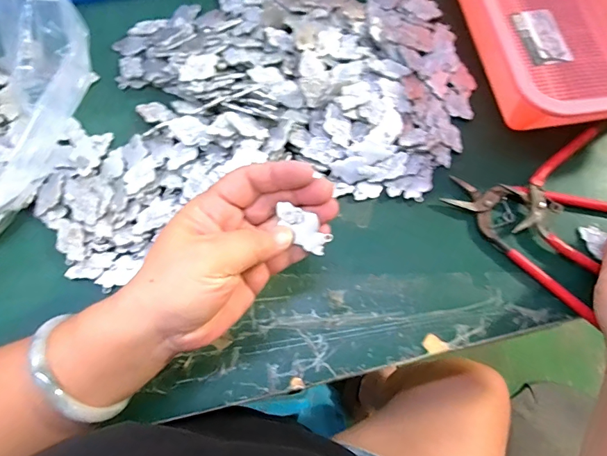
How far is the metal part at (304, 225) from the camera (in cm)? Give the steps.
Opposite edges: (275, 207), (332, 240)
True size ~ 4.0 cm
Apparent size = sqrt((332 - 275)**2 + (240 - 207)**2) = 66 px
Focal length ~ 400 px
Distance = focal length * true size / apparent size = 400 * 4.0 / 66 = 24.2 cm
